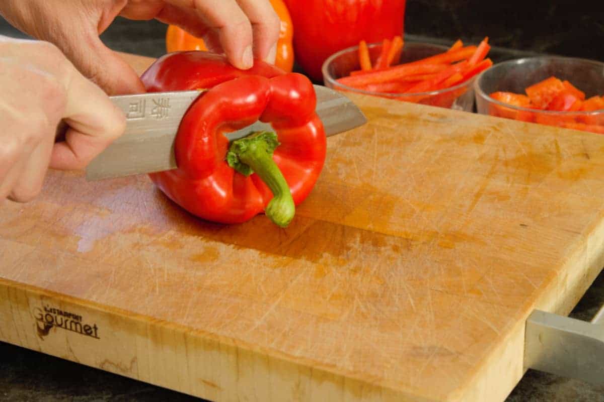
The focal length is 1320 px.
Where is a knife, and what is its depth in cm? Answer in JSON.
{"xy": [165, 123], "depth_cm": 74.1}
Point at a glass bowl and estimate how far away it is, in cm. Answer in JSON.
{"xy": [406, 55], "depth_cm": 100.7}
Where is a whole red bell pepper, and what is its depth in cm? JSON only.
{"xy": [250, 156], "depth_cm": 75.9}
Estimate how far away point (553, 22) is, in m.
1.048
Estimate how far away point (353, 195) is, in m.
0.788
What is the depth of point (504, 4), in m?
1.062
